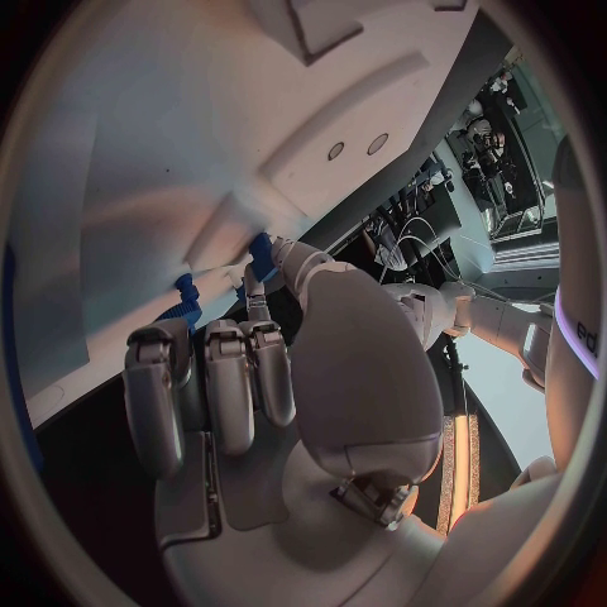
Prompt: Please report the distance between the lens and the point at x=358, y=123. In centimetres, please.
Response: 7.4 centimetres

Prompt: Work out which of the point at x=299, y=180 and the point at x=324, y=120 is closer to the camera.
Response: the point at x=324, y=120

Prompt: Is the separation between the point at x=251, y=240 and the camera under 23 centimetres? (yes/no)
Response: yes

